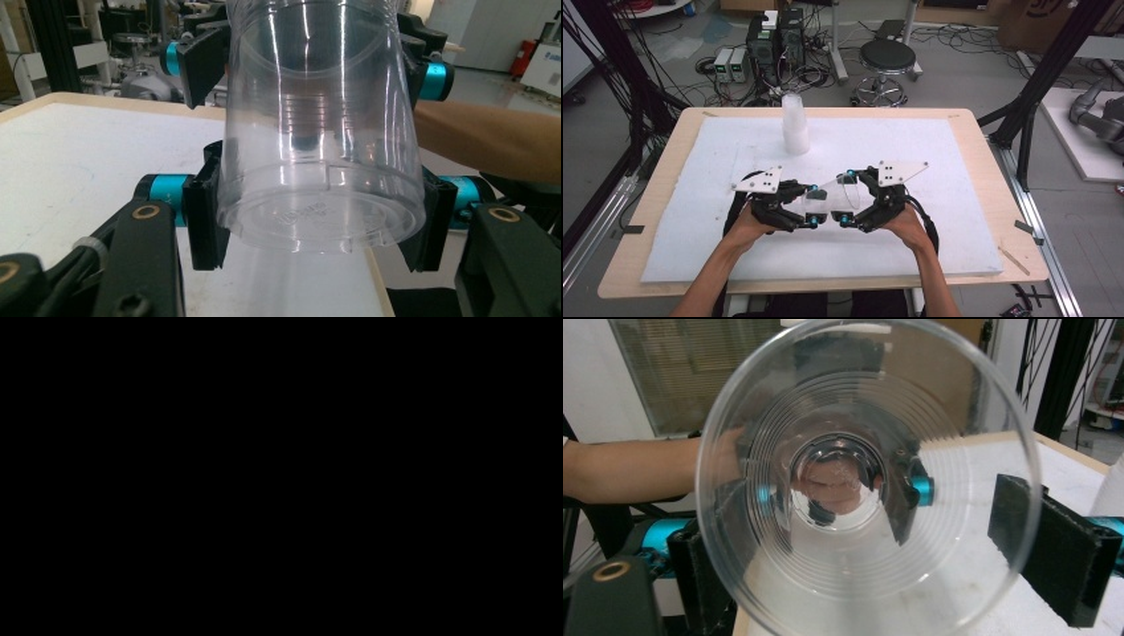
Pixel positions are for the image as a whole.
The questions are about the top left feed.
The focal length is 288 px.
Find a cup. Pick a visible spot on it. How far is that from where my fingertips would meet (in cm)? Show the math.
Where the fingertips would meet: at (304, 177), depth ≈ 11.4 cm
Cup: at (321, 146), depth ≈ 7.2 cm
Forward = object depth - fingertip depth = 7.2 - 11.4 = -4.2 cm
Right of the fingertips ≈ 0.0 cm
Down from the fingertips ≈ -1.1 cm
Straight-line distance = √(forward² + right² + down²) = √((-4.2)² + 0.0² + (-1.1)²) = 4.3 cm
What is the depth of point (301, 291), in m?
0.235
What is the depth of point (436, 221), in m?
0.081
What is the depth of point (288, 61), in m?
0.082
